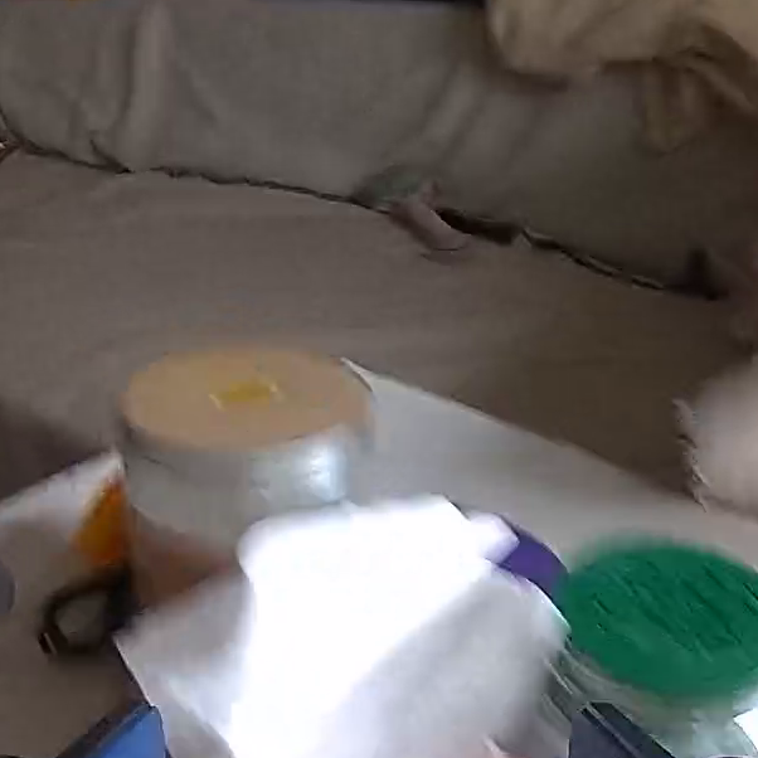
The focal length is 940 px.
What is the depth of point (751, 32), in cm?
76.1
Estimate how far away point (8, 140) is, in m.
1.491
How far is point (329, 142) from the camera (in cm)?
114.4
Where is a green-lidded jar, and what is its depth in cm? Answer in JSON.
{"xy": [681, 637], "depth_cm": 21.5}
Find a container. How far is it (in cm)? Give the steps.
Position in the image: (234, 438)
Edge pixels: (125, 482), (368, 460)
Size in pixels = √((368 − 125)² + (482 − 460)²) = 244 px
Actual size ≈ 6.9 cm
Distance from the camera = focal length × actual size ÷ size in pixels = 940 × 6.9 ÷ 244 = 26.6 cm
